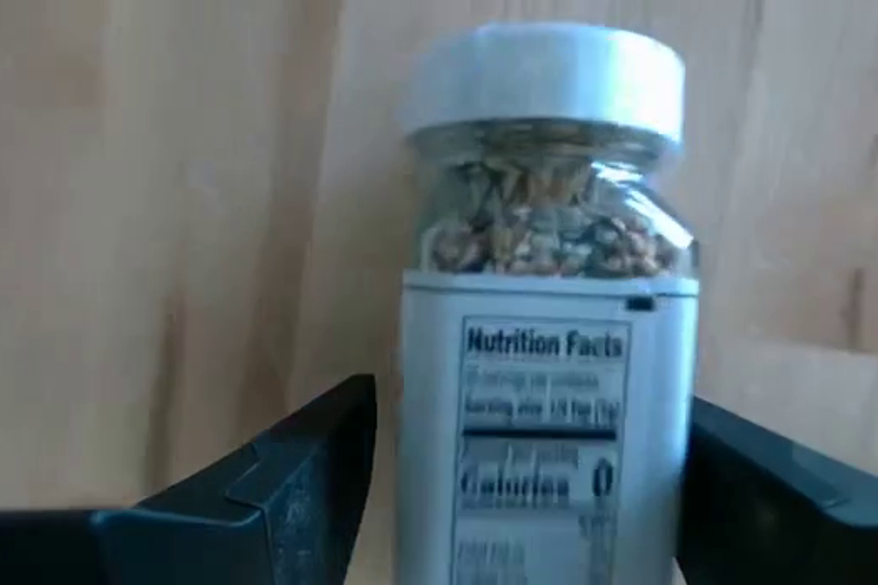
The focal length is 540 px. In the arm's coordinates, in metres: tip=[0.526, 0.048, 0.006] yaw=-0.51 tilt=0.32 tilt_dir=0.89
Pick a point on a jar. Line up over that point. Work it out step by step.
Jar: at (550, 326)
Going straight down, the gripper lands at: (506, 394)
Error right in the picture ≈ 0.000 m
Error up in the picture ≈ 0.016 m
Picture right, in the arm's axes = (cos(yaw), sin(yaw)) = (cos(-0.51), sin(-0.51)) = (0.873, -0.488)
Picture up, in the arm's axes = (-sin(yaw), cos(yaw)) = (0.488, 0.873)
Move = error right × picture right + error up × picture up = 0.000 × (0.873, -0.488) + 0.016 × (0.488, 0.873) = (0.008, 0.014) m
Goal = tip + move = (0.526, 0.048) + (0.008, 0.014) = (0.534, 0.062) m
Length of the move = √(0.008² + 0.014²) = 0.016 m
Lined up to begin with (within 0.02 m)? 0.016 < 0.02, so yes
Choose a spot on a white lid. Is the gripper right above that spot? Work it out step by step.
White lid: at (523, 69)
Going straight down, the gripper lands at: (506, 394)
Error right in the picture ≈ -0.003 m
Error up in the picture ≈ 0.051 m
Picture right, in the arm's axes = (cos(yaw), sin(yaw)) = (cos(-0.51), sin(-0.51)) = (0.873, -0.488)
Picture up, in the arm's axes = (-sin(yaw), cos(yaw)) = (0.488, 0.873)
Move = error right × picture right + error up × picture up = -0.003 × (0.873, -0.488) + 0.051 × (0.488, 0.873) = (0.022, 0.046) m
Goal = tip + move = (0.526, 0.048) + (0.022, 0.046) = (0.548, 0.094) m
Length of the move = √(0.022² + 0.046²) = 0.051 m
Lined up (within 0.02 m)? 0.051 ≥ 0.02, so no
